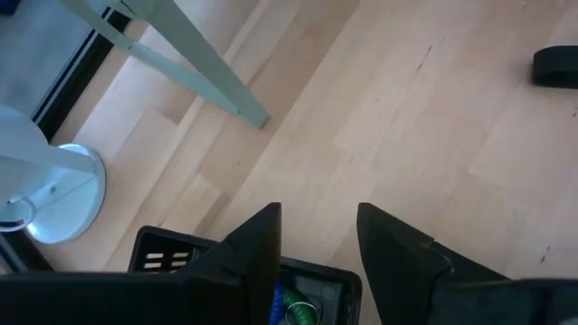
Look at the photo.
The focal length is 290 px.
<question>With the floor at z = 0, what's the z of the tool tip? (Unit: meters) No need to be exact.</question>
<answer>The tips are 0.11 metres up.</answer>
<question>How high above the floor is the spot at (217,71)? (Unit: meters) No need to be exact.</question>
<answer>It's 0.09 metres up.</answer>
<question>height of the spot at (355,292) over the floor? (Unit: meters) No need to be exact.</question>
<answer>Its height is 0.05 metres.</answer>
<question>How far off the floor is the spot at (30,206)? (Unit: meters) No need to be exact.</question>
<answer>It's 0.03 metres up.</answer>
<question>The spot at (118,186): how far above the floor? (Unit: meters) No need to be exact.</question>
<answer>Its height is 0.00 metres.</answer>
